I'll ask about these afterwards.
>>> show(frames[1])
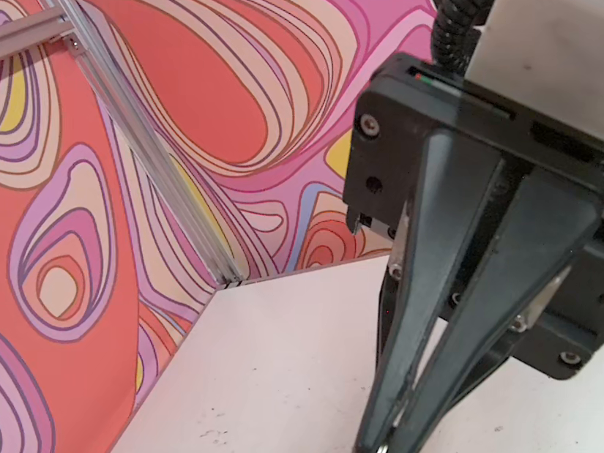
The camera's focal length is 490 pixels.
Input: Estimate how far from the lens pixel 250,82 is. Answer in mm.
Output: Around 783 mm
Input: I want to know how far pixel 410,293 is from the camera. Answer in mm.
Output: Around 109 mm
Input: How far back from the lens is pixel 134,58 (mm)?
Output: Around 835 mm
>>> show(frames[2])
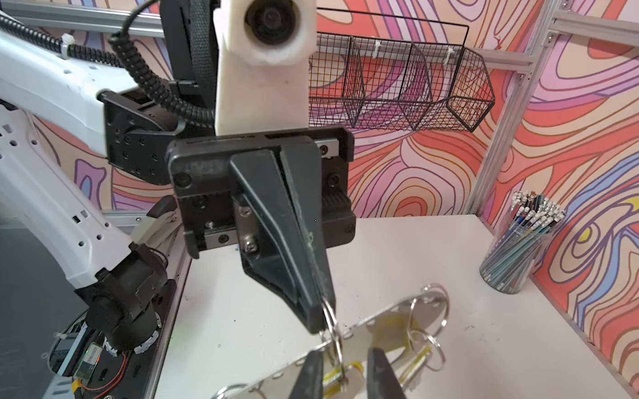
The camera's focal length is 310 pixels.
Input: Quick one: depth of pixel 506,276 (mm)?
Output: Around 585 mm
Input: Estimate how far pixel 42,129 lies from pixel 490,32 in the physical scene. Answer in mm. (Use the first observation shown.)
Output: Around 769 mm
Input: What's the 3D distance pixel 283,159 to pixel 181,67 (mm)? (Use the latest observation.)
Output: Around 128 mm
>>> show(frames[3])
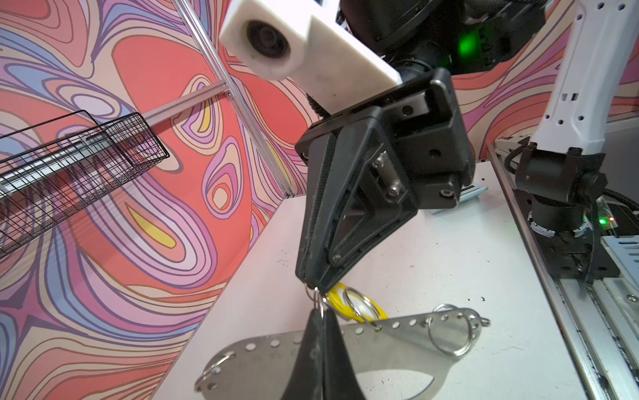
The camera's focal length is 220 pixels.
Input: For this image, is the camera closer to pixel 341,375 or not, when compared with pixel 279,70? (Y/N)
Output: Y
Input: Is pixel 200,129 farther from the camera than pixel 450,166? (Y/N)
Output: Y
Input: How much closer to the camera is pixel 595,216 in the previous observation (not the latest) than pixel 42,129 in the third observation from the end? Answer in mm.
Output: 235 mm
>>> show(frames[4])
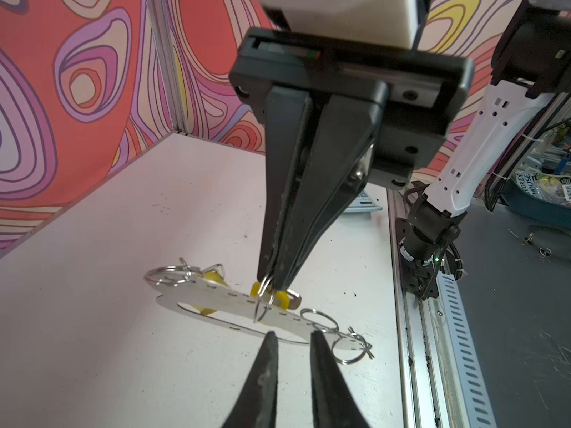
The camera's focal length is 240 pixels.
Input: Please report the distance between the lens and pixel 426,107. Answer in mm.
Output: Around 100 mm
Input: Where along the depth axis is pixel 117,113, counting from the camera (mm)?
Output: Around 645 mm
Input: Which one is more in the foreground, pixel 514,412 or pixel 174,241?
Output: Pixel 514,412
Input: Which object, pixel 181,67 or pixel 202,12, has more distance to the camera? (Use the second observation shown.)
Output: Pixel 181,67
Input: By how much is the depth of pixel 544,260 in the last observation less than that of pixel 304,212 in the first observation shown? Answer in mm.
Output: 316 mm
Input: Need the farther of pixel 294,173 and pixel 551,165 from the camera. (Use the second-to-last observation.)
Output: Pixel 294,173
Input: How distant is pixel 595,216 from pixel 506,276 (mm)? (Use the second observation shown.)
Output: Around 193 mm
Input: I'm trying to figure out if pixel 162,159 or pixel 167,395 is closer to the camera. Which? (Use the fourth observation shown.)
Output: Pixel 167,395
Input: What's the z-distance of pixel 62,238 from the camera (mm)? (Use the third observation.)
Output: Around 440 mm
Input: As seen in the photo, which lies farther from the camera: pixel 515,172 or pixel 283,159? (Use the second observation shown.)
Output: Pixel 515,172
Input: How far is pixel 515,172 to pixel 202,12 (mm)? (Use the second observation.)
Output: Around 777 mm
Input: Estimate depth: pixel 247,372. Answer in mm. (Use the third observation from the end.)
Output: Around 454 mm
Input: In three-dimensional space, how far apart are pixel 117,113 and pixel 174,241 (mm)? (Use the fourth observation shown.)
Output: Around 393 mm
